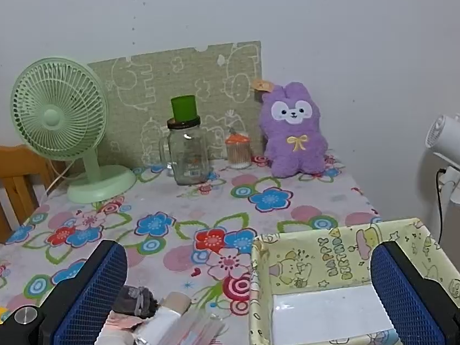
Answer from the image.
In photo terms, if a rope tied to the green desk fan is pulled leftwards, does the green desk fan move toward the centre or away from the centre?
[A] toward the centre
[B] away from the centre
[B] away from the centre
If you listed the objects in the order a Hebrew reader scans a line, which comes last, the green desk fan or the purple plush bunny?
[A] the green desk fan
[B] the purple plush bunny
[A] the green desk fan
